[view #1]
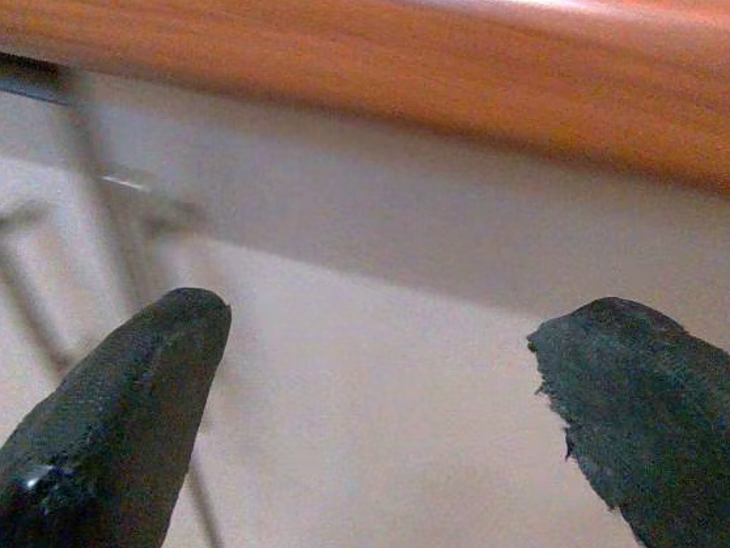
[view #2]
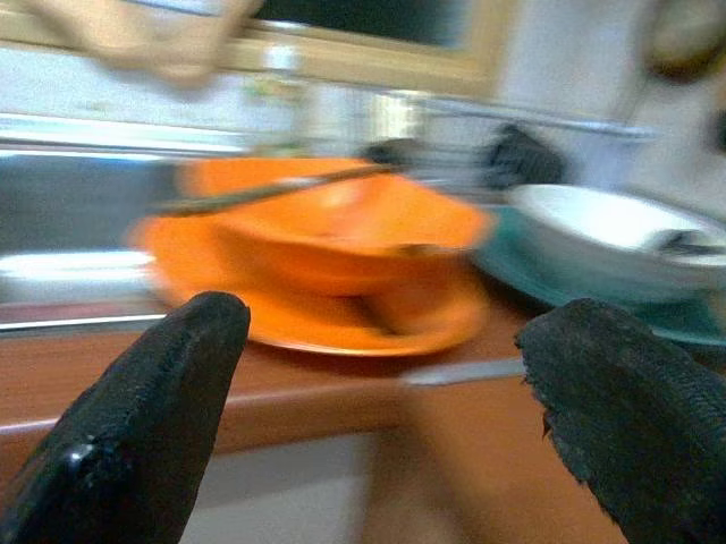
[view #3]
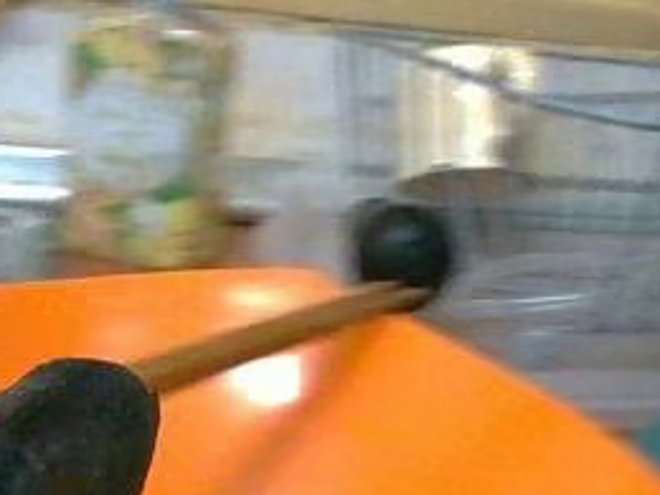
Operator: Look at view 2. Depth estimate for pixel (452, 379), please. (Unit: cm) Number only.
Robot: 25.6
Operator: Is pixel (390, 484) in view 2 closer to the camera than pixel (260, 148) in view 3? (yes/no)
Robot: yes
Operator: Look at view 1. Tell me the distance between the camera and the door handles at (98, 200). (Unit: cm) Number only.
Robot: 18.5
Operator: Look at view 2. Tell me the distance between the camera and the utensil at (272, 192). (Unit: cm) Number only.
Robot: 28.2
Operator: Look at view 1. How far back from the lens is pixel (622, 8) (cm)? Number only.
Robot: 9.2
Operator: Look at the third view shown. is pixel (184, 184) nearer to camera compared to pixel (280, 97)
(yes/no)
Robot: yes
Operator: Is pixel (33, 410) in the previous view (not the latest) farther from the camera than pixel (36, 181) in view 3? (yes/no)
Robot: no
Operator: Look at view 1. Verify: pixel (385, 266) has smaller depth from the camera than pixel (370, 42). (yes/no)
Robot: no
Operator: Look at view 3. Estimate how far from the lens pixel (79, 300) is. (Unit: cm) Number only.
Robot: 29.7
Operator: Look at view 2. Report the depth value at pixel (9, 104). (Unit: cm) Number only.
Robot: 60.0
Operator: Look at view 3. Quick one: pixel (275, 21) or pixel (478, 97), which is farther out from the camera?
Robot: pixel (275, 21)
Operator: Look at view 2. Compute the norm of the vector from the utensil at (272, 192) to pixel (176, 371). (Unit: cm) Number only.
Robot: 22.4
